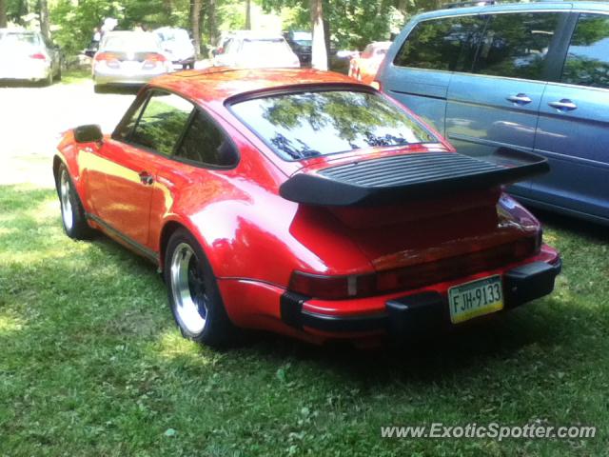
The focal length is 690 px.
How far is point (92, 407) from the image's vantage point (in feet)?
10.2

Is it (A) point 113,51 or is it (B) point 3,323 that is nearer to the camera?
(B) point 3,323

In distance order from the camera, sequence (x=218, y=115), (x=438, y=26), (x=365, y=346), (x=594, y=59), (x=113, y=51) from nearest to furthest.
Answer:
(x=365, y=346), (x=218, y=115), (x=594, y=59), (x=438, y=26), (x=113, y=51)

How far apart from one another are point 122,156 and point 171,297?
3.71 feet

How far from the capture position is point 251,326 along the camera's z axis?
3.31m

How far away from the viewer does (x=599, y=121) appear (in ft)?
16.0

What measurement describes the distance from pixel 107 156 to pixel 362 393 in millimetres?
2517

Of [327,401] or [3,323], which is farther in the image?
[3,323]

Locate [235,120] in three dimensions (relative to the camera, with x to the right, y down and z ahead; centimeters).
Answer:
(-36, -57, 363)

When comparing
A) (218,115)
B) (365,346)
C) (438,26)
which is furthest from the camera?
(438,26)

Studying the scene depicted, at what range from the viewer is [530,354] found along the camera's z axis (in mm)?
3479

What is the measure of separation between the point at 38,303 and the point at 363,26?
85.0 feet

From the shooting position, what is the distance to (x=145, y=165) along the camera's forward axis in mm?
4164

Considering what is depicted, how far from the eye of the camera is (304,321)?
2.94 m

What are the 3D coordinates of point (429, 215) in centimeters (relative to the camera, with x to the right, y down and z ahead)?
(56, -6, 307)

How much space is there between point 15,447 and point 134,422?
18.8 inches

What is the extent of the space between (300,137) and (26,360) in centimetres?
182

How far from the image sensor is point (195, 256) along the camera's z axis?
3516mm

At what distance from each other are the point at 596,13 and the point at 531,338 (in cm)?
277

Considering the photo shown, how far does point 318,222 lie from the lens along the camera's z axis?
3049mm

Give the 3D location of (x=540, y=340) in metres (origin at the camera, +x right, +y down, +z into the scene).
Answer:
(1.25, 0.59, 3.64)

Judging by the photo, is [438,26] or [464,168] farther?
[438,26]

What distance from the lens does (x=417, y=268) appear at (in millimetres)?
3021
